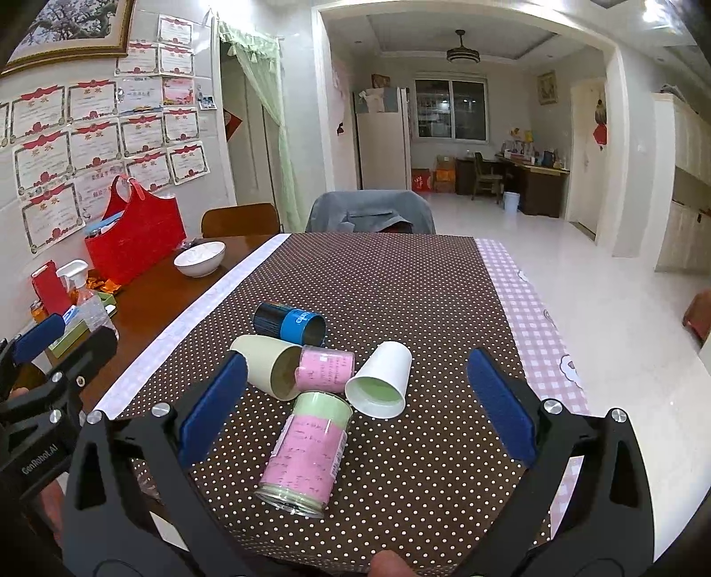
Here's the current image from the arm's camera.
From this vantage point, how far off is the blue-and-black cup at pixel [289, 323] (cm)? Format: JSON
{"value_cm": 39}
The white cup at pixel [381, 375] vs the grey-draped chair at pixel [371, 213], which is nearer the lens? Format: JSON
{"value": "white cup"}
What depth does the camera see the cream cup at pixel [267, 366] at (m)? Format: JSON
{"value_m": 0.31}
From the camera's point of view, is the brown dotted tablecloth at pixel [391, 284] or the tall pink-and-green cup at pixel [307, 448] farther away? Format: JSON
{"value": "brown dotted tablecloth"}
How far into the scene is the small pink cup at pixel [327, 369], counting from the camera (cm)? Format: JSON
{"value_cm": 32}
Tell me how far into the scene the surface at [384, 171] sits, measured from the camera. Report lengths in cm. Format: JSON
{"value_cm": 370}
